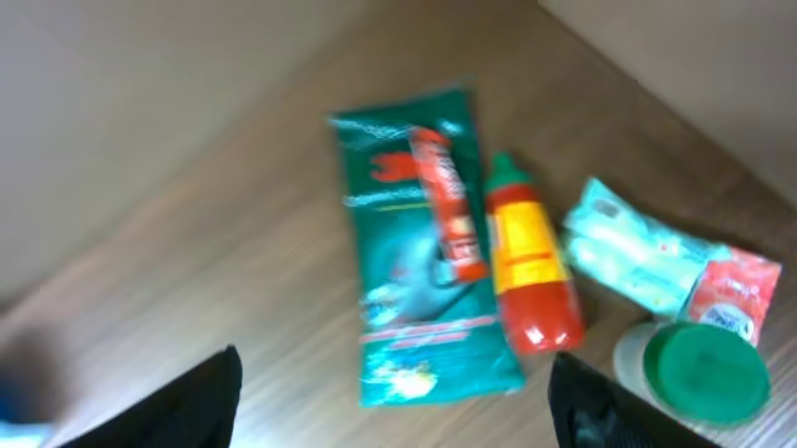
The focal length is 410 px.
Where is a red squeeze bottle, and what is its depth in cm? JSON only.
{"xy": [529, 269], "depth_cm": 32.8}
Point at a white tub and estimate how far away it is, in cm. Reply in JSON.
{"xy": [697, 372], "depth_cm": 26.7}
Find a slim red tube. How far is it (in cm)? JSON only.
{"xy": [447, 204], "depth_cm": 39.1}
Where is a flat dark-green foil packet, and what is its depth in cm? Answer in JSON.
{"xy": [417, 260], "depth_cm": 38.6}
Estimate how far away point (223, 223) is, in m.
0.44
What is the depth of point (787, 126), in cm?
32.8
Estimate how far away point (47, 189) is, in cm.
37.3
